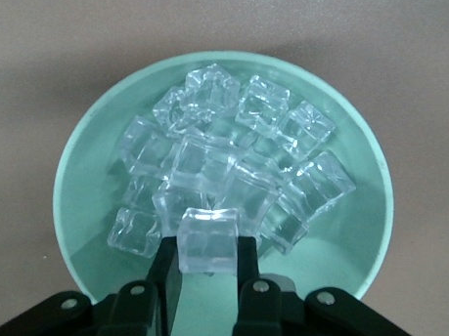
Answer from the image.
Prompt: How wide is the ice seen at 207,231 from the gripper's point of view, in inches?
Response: 0.9in

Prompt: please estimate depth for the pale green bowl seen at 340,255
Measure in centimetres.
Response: 17.0cm

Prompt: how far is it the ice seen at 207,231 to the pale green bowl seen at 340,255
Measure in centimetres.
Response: 6.3cm

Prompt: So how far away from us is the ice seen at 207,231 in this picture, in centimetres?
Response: 15.4cm

